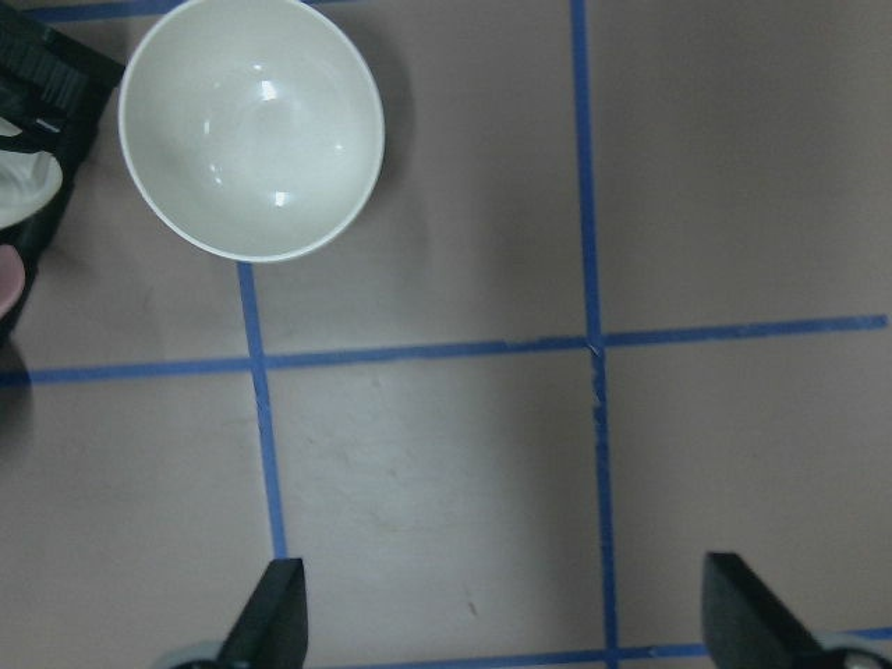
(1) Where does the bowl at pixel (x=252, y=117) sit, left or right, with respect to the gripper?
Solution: Left.
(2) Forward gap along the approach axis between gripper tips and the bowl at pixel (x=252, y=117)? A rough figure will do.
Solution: About 30 centimetres.
